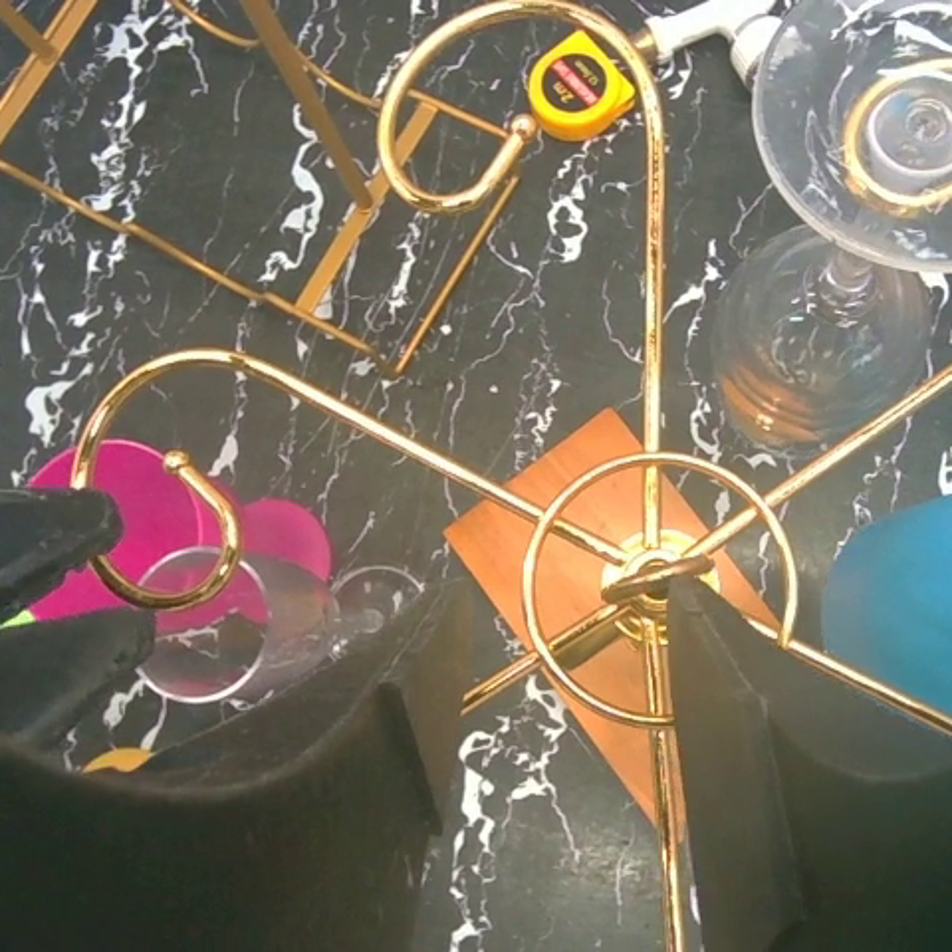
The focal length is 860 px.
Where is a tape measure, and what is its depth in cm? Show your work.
Location: (578, 84)
Edges: (546, 56), (605, 128)
Apparent size = √((605 - 546)² + (128 - 56)²) = 93 px
Physical size ≈ 5.9 cm
Depth = focal length · physical size / apparent size = 860 · 5.9 / 93 = 54.6 cm
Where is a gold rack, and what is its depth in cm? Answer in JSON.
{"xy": [46, 44], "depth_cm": 54.4}
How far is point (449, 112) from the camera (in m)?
0.538
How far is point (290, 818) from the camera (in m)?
0.070
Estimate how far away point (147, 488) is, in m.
0.370
